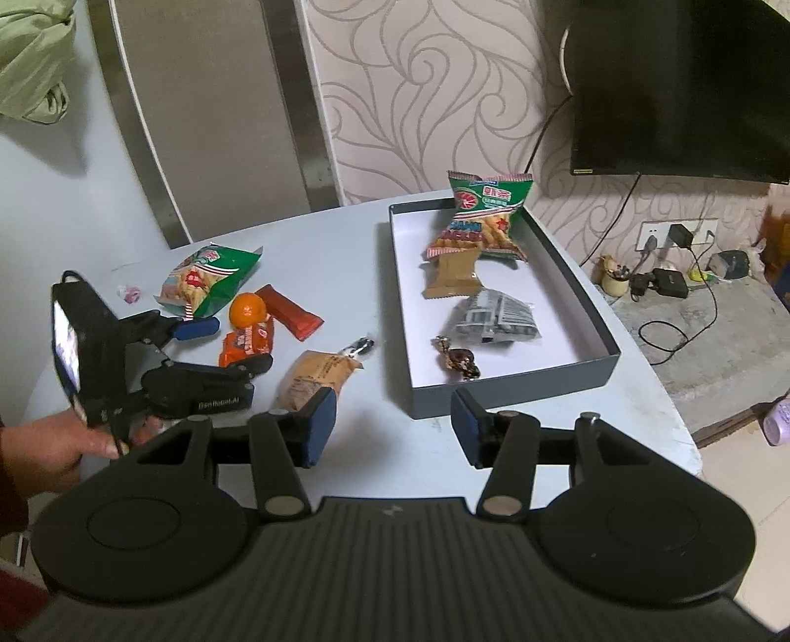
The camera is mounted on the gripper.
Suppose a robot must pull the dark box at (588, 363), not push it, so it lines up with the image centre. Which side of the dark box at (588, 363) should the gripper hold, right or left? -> left
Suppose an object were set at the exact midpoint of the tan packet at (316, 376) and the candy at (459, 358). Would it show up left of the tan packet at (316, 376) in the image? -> no
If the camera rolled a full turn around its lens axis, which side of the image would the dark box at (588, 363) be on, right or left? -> right
